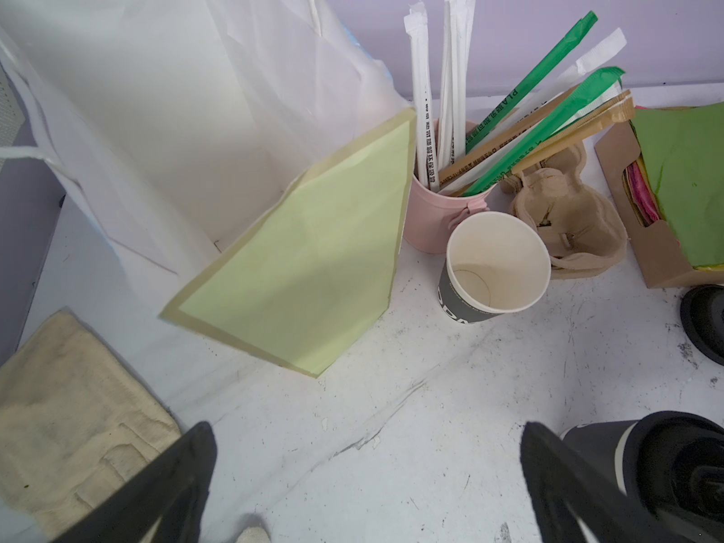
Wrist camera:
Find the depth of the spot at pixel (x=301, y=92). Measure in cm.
18.4 cm

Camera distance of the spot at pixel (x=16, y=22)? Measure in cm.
17.2 cm

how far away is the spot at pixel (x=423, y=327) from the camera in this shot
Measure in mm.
352 mm

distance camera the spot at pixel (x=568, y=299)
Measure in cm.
35.8 cm

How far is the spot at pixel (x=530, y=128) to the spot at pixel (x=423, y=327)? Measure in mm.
213 mm

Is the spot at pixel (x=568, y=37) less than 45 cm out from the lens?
yes

